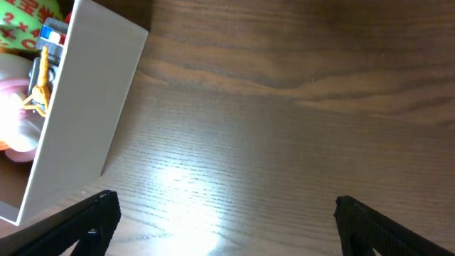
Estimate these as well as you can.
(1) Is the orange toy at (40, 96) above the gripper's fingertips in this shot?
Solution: Yes.
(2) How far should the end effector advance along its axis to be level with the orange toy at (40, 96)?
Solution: About 0.115 m.
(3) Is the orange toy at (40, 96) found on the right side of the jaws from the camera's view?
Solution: No.
